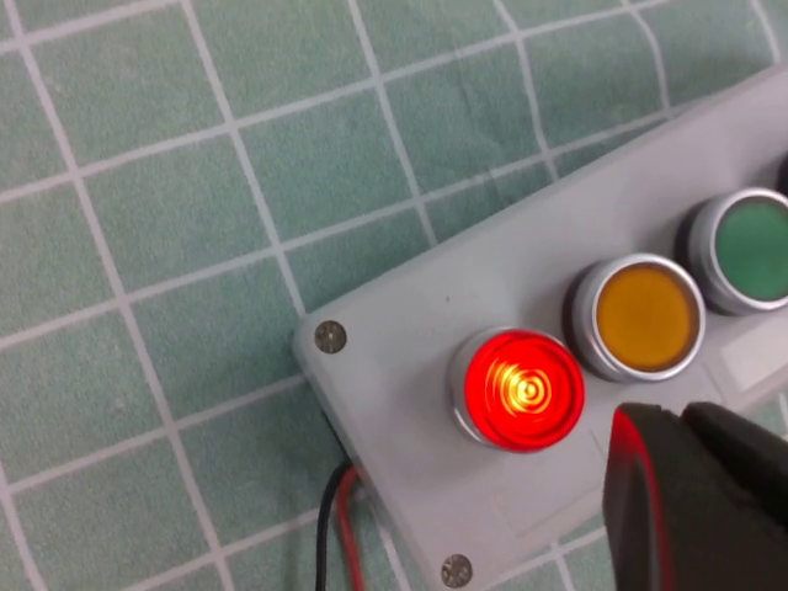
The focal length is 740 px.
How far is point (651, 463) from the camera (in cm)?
9.6
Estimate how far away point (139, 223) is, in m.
0.22
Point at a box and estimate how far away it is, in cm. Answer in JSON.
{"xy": [394, 325], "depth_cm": 16.4}
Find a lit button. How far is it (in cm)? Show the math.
Position in the image: (517, 388)
Edge pixels: (453, 390), (584, 390)
Apparent size = 584 - 453 = 131 px
Real size ~ 2.6 cm
Depth = focal length * real size / apparent size = 740 * 2.6 / 131 = 14.7 cm
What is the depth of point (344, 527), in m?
0.22
